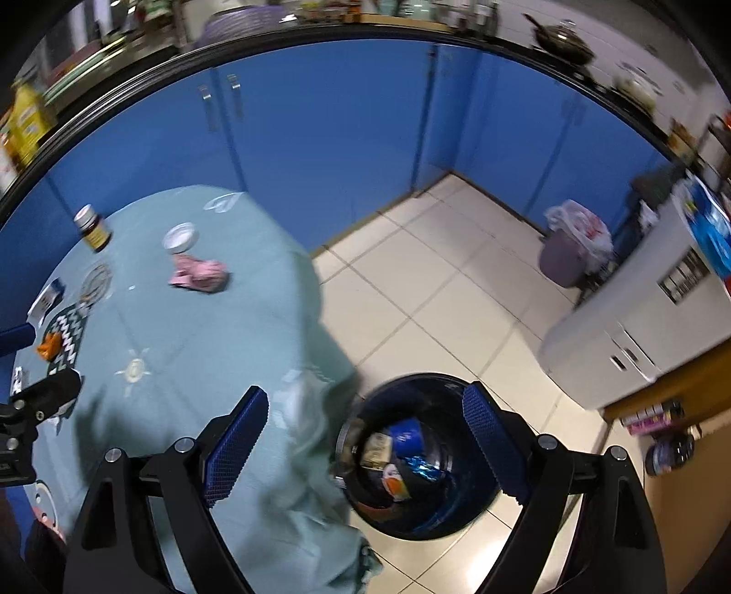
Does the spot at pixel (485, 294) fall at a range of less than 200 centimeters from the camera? Yes.
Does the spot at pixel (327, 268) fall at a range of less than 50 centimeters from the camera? No.
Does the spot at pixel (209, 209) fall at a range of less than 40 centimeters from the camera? Yes.
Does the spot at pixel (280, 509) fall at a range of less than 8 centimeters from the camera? No.
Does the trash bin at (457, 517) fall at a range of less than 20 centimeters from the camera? No.
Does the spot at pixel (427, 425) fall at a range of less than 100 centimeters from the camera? Yes.
